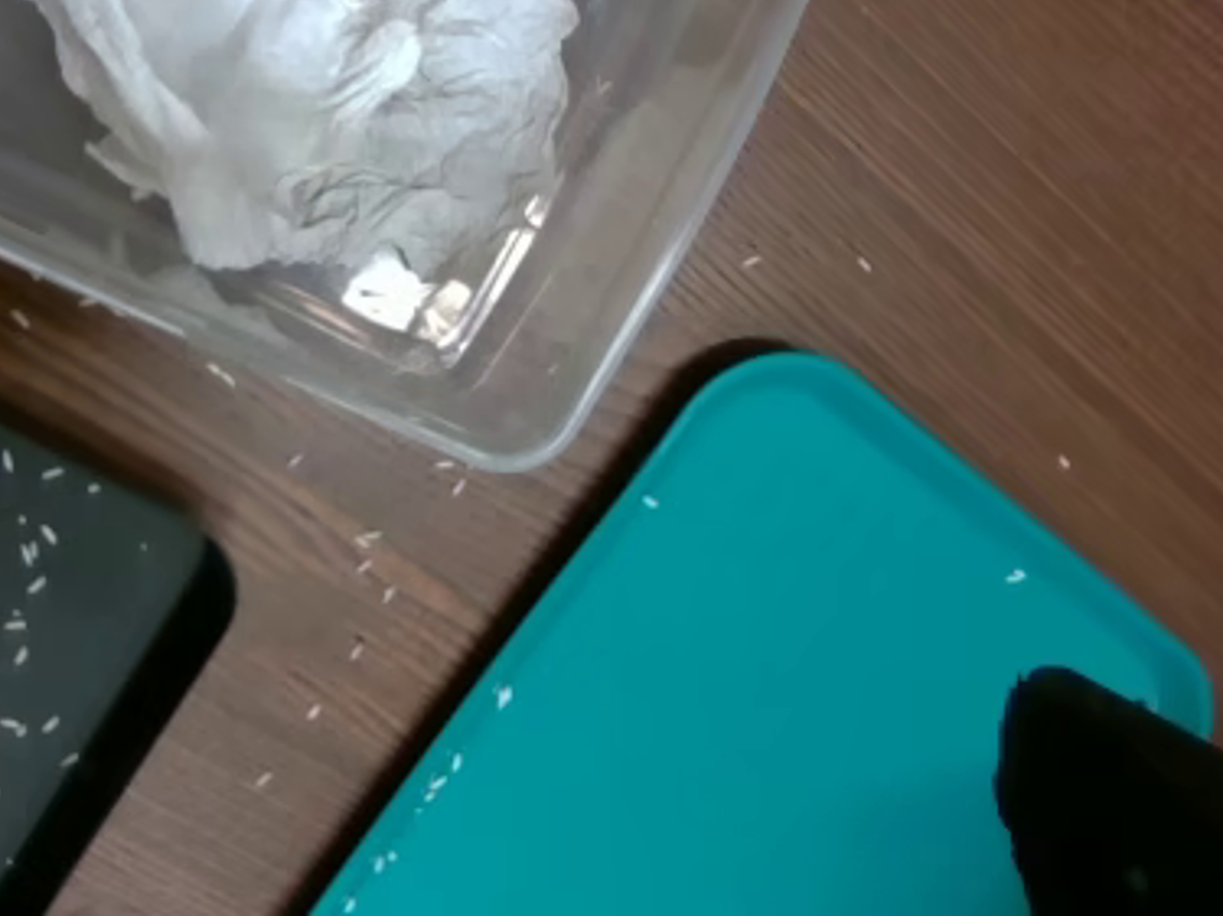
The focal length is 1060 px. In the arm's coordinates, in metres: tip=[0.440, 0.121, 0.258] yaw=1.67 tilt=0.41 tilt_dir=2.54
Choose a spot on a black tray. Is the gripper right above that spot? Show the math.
Black tray: at (128, 611)
Going straight down, the gripper lands at: (283, 321)
Offset right in the image ~ -0.052 m
Offset up in the image ~ -0.095 m
Image right, in the arm's axes = (cos(yaw), sin(yaw)) = (cos(1.67), sin(1.67)) = (-0.099, 0.995)
Image up, in the arm's axes = (-sin(yaw), cos(yaw)) = (-0.995, -0.099)
Move = offset right * image right + offset up * image up = -0.052 * (-0.099, 0.995) + (-0.095) * (-0.995, -0.099) = (0.100, -0.042) m
Goal = tip + move = (0.440, 0.121) + (0.100, -0.042) = (0.540, 0.079) m
Length of the move = sqrt(0.100**2 + (-0.042)**2) = 0.108 m
Lined up (within 0.02 m)? 0.108 >= 0.02, so no
